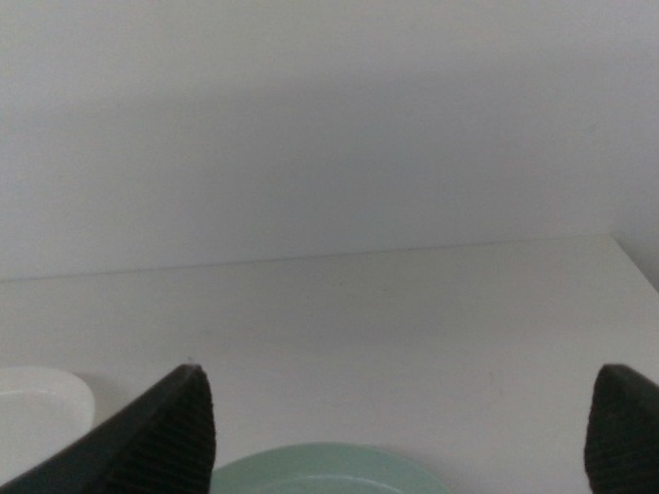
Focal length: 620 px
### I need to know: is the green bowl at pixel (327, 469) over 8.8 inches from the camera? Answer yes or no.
yes

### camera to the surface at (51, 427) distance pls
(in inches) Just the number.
17.2

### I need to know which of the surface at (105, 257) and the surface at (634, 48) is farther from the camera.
surface at (105, 257)

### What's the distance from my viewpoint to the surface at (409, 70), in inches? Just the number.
23.1

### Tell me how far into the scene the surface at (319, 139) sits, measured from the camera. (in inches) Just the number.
24.3

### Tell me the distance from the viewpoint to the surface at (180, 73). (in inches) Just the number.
23.7

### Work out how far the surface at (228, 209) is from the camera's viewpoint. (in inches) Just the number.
25.8

